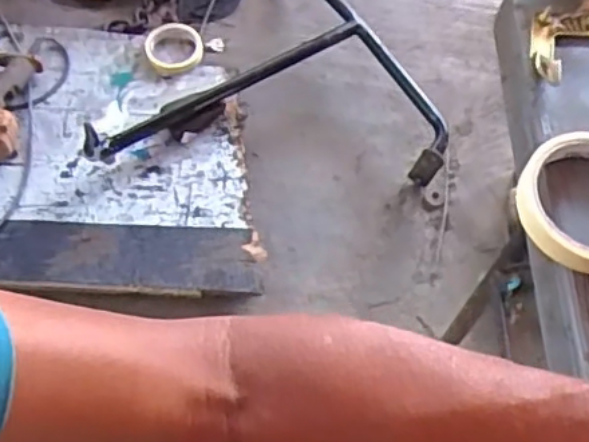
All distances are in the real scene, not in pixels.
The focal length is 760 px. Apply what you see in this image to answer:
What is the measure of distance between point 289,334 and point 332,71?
1.02 m

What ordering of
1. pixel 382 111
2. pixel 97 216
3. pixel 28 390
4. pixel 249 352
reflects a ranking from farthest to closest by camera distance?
pixel 382 111, pixel 97 216, pixel 249 352, pixel 28 390

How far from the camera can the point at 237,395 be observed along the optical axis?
0.33 m

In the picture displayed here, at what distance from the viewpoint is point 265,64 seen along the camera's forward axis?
1.18 metres

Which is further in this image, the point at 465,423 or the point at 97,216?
the point at 97,216

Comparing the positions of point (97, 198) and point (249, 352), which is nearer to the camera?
point (249, 352)

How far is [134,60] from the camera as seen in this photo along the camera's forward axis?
3.990 feet

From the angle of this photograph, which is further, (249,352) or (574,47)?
(574,47)

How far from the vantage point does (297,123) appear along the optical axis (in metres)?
1.27

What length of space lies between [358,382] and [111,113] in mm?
932

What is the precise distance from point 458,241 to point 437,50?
0.38 m

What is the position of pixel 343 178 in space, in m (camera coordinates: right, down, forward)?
(0.078, -0.068, 1.208)

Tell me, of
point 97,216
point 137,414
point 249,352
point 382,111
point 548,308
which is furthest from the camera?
point 382,111

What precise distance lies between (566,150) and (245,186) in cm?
71.2

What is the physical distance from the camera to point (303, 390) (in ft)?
1.06

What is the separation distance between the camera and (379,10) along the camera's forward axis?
4.473ft

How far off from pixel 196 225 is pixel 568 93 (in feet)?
2.27

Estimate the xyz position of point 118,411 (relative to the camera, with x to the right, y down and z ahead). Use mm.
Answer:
(-68, 74, 301)

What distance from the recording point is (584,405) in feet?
1.03

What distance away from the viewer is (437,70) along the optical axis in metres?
1.31

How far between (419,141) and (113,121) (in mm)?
495

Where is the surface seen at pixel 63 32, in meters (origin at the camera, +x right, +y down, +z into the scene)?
(-0.368, -0.301, 1.214)

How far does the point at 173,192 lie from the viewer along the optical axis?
1129 mm
